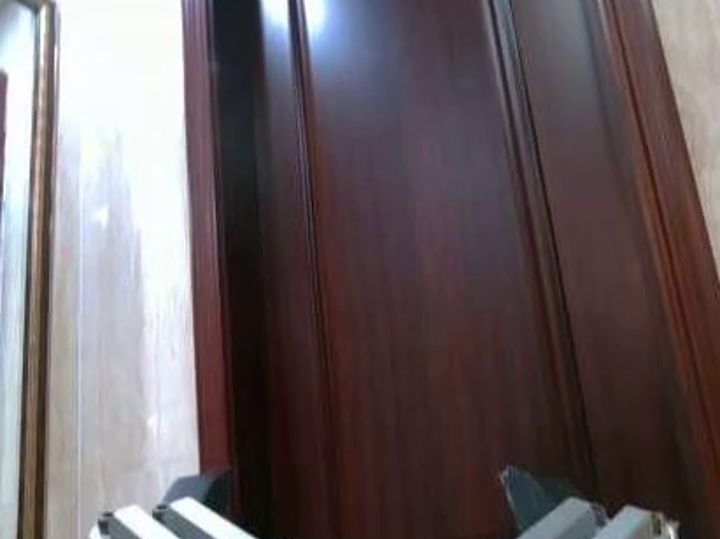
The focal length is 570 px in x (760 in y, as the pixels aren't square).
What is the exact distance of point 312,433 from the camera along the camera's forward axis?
1034 millimetres

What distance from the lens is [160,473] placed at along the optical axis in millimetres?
1074

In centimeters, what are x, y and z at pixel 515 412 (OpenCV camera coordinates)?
(23.4, 16.1, 85.8)

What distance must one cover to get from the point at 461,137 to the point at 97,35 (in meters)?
0.991

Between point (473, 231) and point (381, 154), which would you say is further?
point (381, 154)

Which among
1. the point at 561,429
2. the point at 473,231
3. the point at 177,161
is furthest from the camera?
the point at 177,161

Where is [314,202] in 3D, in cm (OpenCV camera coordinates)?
(-9.1, -10.0, 112.3)

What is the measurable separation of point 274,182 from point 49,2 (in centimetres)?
68.8

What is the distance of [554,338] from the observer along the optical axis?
84.7cm

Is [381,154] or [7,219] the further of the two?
[7,219]

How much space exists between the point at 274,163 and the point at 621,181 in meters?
0.668

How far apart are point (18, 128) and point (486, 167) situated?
3.299 feet

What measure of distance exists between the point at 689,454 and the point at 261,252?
2.611 feet

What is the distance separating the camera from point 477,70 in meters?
0.989

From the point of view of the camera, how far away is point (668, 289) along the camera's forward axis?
2.223 feet

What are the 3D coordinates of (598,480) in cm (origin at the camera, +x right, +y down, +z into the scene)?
(32.6, 21.7, 78.2)

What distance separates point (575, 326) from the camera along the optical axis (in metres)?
0.833

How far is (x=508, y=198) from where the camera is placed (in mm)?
920

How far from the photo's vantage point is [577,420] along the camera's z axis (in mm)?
809

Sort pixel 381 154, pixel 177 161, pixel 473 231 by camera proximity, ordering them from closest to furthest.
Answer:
pixel 473 231 < pixel 381 154 < pixel 177 161

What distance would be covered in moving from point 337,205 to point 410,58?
245 mm

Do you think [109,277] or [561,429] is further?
[109,277]

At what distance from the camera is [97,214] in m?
1.316
